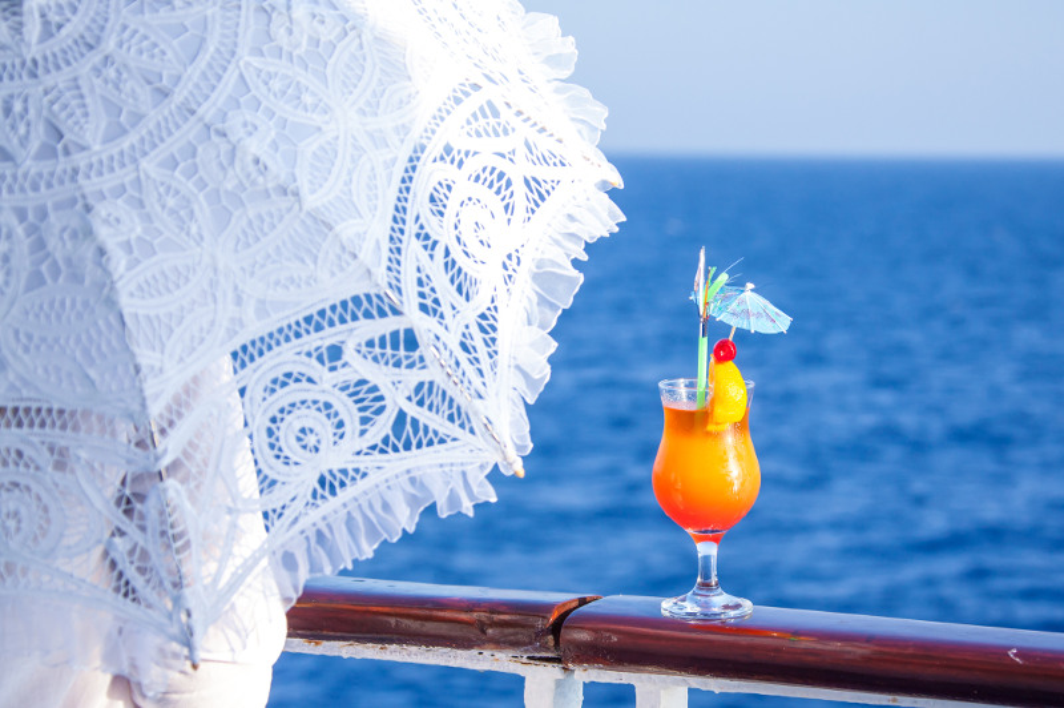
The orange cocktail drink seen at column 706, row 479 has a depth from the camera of 1.48 m.
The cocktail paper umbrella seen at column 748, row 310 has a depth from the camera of 1.47 m.
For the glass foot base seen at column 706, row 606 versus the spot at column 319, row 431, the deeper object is the glass foot base seen at column 706, row 606.
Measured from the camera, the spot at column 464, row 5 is 1.40 m away.
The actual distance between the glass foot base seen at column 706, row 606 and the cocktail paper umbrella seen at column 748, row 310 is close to 0.23 m.
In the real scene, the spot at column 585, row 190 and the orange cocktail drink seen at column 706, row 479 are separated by 0.26 m, point to point.
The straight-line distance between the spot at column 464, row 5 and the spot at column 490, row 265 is 0.21 m.
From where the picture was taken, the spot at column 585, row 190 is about 1.38 m away.
